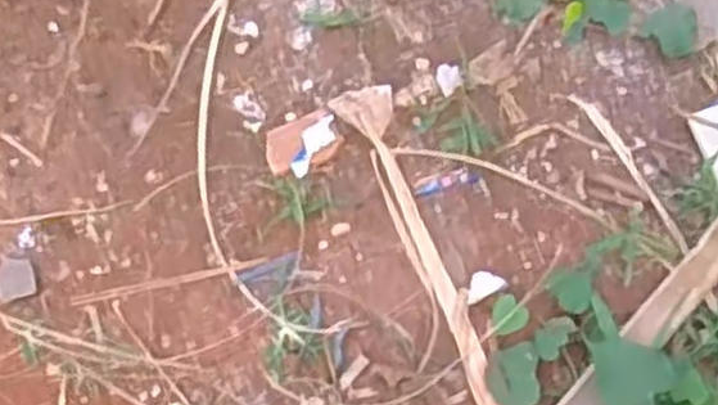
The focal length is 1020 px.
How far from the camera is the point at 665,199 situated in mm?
833

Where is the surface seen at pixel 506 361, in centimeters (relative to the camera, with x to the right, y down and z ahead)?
(11.6, 12.5, 78.7)

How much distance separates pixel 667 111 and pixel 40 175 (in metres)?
0.522

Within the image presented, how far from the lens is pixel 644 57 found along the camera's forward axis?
87.2 cm

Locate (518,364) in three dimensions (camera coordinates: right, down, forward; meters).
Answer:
(0.124, 0.126, 0.781)

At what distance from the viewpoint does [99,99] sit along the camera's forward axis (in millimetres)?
852

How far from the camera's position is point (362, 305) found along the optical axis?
80.8cm

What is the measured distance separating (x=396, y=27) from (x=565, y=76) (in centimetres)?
15.1

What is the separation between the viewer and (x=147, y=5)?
0.864m

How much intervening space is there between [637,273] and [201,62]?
399 millimetres

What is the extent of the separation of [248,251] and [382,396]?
15.8 centimetres

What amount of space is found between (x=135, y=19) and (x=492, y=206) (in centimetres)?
33.4

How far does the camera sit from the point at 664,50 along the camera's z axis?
0.868 metres

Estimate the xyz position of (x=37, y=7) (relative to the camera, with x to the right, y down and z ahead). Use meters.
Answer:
(-0.264, -0.161, 0.864)

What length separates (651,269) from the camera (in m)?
0.818

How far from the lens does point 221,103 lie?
2.786ft

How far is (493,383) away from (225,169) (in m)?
0.277

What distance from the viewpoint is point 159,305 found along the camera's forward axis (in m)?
0.809
